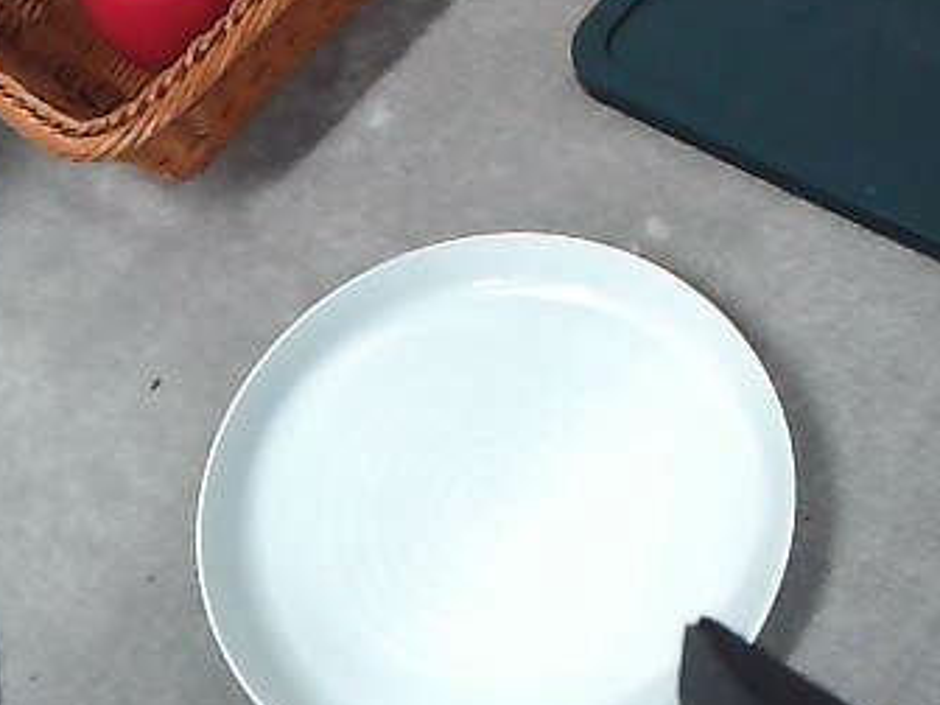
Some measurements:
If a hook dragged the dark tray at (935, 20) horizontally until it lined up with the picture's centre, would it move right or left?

left

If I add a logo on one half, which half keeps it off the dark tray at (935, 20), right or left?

left

